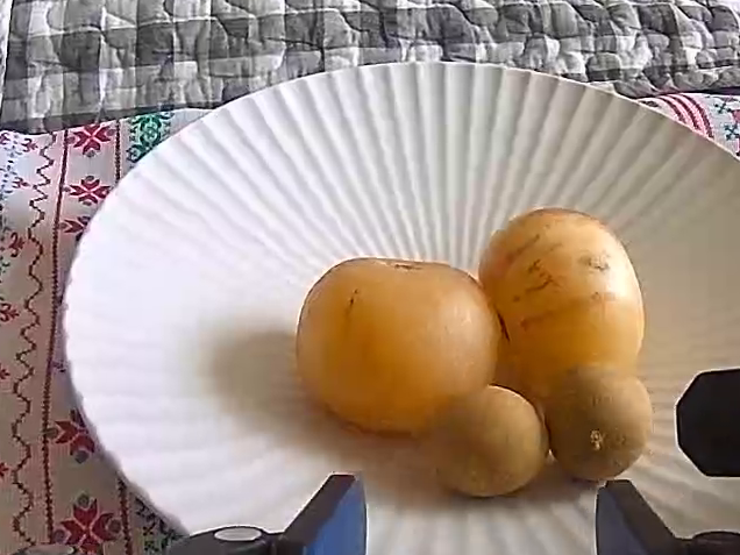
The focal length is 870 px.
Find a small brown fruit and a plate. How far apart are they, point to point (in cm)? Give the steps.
Small brown fruit: pixel (599, 414), depth ≈ 19.5 cm
Plate: pixel (199, 262), depth ≈ 23.5 cm
Gap across the image ≈ 11.2 cm
Depth gap = 23.5 − 19.5 = 4.0 cm
Total distance = √(gap across the image² + depth gap²) = √(11.2² + 4.0²) = 11.9 cm
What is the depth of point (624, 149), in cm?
28.9
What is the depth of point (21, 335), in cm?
23.4
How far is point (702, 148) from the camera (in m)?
0.282
